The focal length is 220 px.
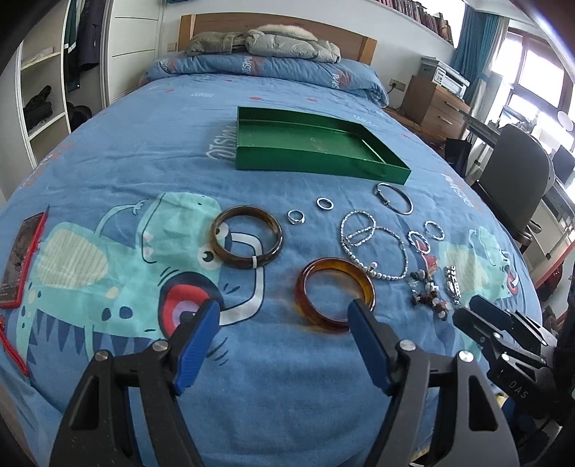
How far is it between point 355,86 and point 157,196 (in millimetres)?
1406

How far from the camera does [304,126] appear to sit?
0.45 meters

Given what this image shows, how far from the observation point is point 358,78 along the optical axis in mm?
1057

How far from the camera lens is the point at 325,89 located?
3.292ft

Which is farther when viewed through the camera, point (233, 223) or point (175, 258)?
point (233, 223)

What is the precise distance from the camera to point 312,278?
0.679ft

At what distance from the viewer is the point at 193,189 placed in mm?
250

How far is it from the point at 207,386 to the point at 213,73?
1.43 meters

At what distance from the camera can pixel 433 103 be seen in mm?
1211

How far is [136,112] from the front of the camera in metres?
0.44

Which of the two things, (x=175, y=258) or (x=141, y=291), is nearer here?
(x=141, y=291)

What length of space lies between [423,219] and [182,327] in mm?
349

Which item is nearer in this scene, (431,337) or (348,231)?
(431,337)

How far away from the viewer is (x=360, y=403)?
0.443 feet

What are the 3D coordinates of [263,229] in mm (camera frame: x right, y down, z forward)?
(-23, -14, 233)

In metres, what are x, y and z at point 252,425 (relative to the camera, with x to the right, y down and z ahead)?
(-0.023, 0.134, 0.119)

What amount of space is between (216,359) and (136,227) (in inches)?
6.41

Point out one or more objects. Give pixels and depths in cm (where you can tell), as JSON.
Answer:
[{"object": "dark brown bangle", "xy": [247, 241]}, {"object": "empty green tray", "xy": [316, 163], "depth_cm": 30.0}, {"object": "amber bangle", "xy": [336, 293]}, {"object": "red phone", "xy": [22, 262]}, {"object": "chair", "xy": [518, 187]}]
